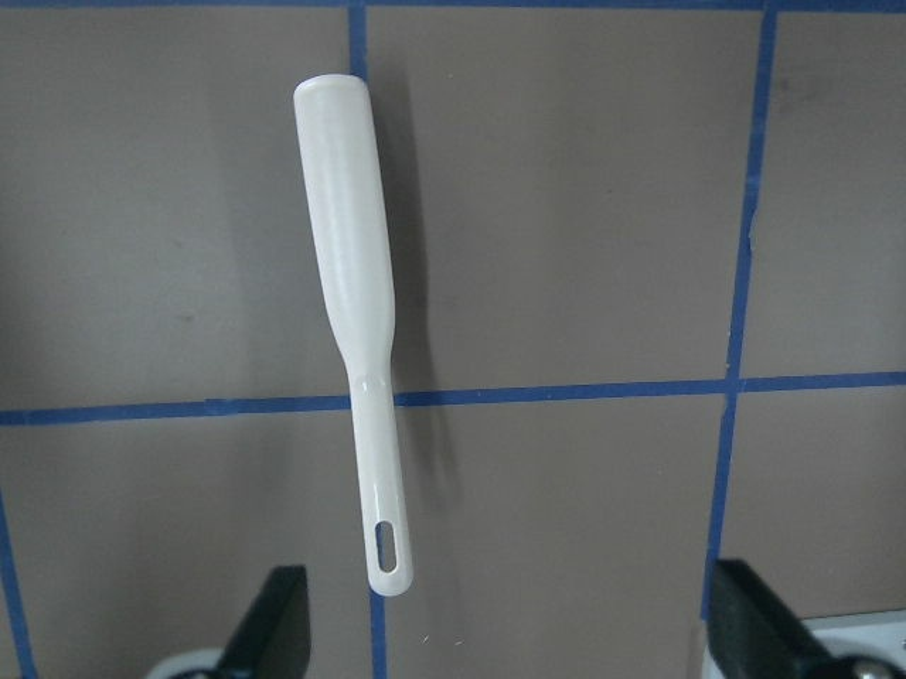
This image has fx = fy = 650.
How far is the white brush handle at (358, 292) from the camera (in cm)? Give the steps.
Physical size ≈ 27.3 cm
Edge pixels: (327, 75), (401, 591)
Size in pixels = sqrt((401 - 327)^2 + (591 - 75)^2) = 521 px
Depth = focal length * physical size / size in pixels = 650 * 27.3 / 521 = 34.1 cm
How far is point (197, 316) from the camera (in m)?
0.398
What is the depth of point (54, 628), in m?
0.436
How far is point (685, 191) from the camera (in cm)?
41.0
